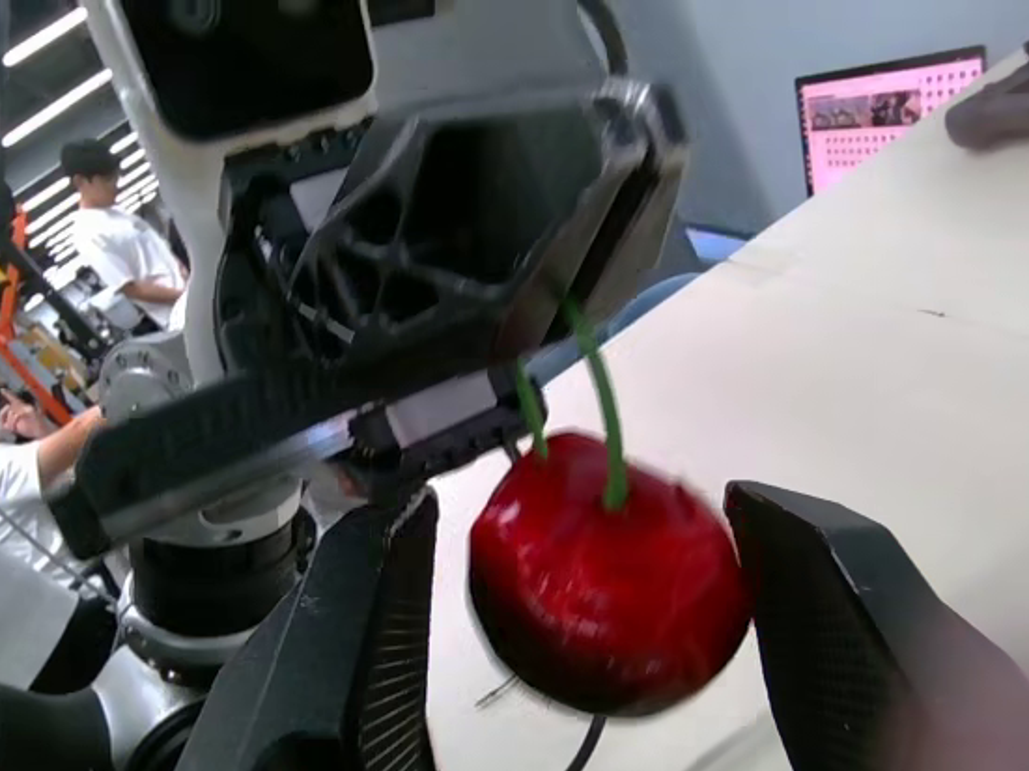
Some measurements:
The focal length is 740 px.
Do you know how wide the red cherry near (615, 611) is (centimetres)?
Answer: 3.4 centimeters.
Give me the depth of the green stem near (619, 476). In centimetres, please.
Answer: 8.4 centimeters.
